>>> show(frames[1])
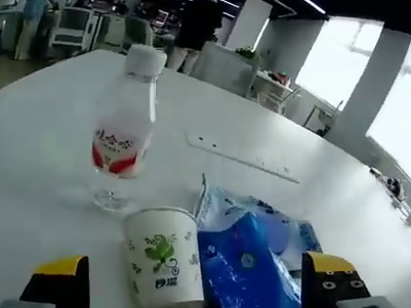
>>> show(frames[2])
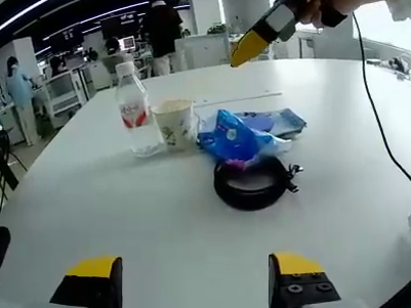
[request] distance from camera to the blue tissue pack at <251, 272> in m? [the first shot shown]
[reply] 0.190 m
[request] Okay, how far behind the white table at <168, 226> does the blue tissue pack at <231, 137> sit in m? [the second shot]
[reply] 0.099 m
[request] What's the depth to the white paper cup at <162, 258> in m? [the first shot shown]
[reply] 0.148 m
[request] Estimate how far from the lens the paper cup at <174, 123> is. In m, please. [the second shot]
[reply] 0.366 m
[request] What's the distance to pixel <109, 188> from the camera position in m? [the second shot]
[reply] 0.329 m
